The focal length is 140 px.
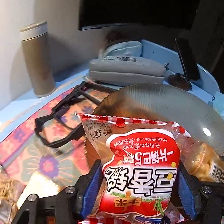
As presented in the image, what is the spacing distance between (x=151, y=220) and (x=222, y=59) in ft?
5.99

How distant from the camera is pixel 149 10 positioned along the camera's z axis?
0.40 meters

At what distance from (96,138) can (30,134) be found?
22.0 centimetres

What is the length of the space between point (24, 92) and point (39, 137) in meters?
0.23

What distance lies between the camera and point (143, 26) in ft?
1.92

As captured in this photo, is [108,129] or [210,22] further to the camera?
[210,22]

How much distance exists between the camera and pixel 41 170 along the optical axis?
0.21m

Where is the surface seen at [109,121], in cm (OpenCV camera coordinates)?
(-0.2, 0.7, 10.6)

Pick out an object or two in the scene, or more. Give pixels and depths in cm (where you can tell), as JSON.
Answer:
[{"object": "stand", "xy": [187, 59], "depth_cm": 38.4}, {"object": "grey pouch", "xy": [126, 70], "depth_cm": 35.0}, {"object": "ribbed glass bowl", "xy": [191, 108]}, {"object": "tan thermos", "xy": [36, 59], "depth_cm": 27.7}, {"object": "floral cloth", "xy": [51, 159], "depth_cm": 22.4}, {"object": "red-and-white snack bag", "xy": [135, 170], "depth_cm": 8.4}]

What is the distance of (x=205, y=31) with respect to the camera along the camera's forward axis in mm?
1159

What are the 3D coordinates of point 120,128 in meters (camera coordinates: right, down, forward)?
(0.006, 0.013, 0.103)

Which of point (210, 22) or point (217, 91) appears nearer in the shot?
point (217, 91)

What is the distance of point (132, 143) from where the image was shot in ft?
0.31

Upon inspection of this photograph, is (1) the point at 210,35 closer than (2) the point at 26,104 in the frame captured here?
No

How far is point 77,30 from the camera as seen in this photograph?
0.39 meters

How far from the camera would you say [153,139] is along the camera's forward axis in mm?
95

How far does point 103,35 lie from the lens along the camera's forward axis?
47.6cm

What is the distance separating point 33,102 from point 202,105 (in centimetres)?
42.9
